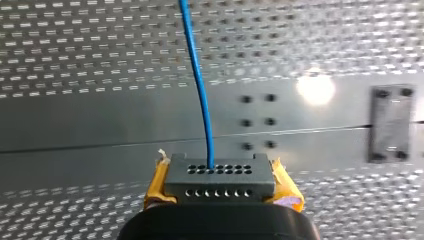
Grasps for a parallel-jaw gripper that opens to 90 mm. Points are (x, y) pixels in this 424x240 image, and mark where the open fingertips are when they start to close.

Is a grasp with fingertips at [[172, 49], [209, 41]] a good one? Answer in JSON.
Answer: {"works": true}

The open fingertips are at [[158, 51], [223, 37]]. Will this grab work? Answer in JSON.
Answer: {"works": true}

